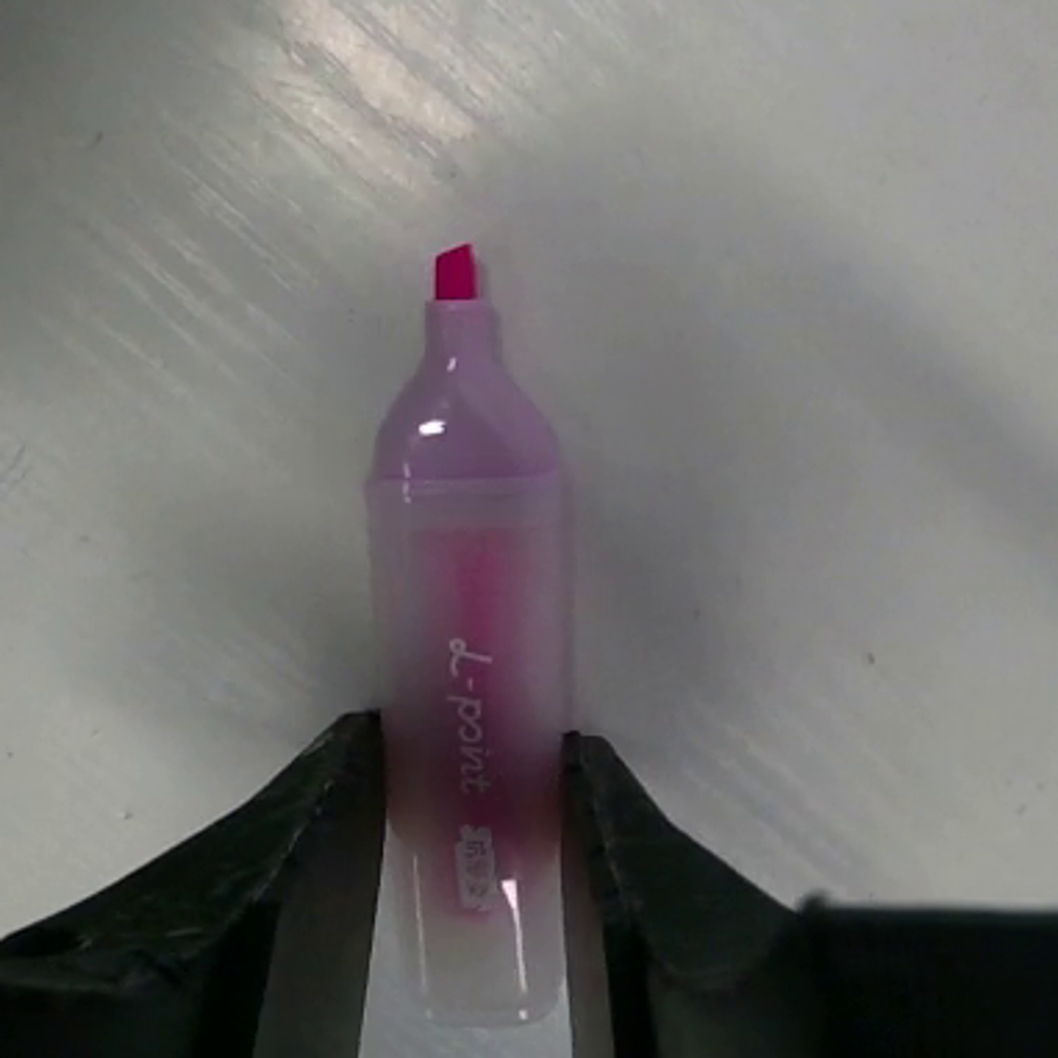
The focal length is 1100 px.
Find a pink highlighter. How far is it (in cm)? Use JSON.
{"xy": [467, 506], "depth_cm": 13.1}
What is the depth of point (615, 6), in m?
0.12
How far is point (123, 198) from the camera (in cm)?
12.9
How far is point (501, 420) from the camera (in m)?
0.13
